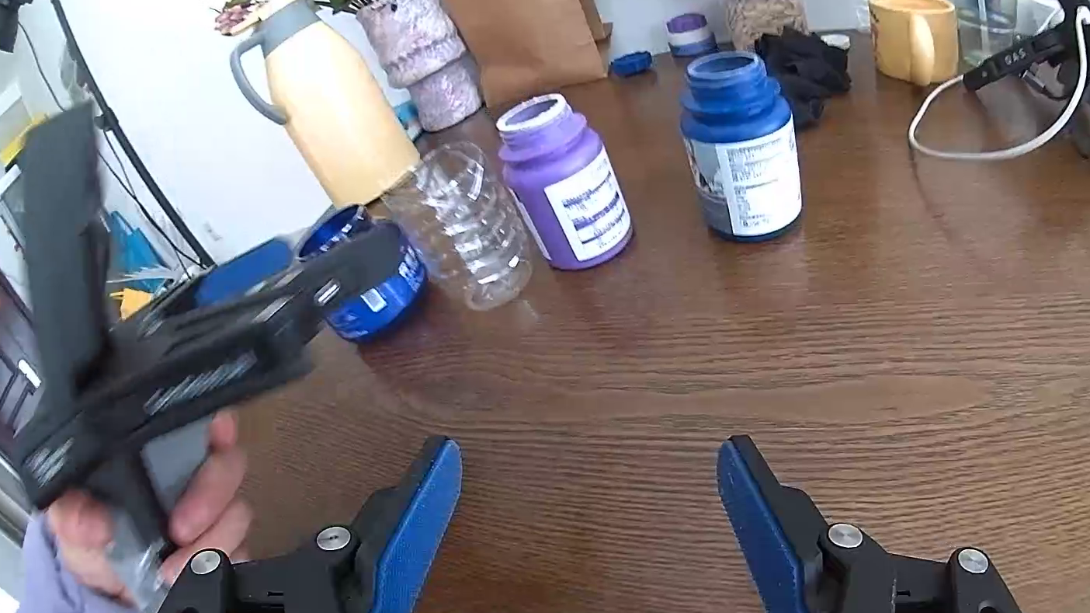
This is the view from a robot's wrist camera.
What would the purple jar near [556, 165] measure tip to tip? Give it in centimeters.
10.8 cm
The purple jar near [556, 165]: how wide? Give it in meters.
0.058 m
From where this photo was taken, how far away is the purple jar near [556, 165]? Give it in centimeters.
25.1 cm
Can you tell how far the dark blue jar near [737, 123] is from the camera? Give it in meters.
0.220 m
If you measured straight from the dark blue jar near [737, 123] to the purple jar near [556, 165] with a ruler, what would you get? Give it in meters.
0.099 m
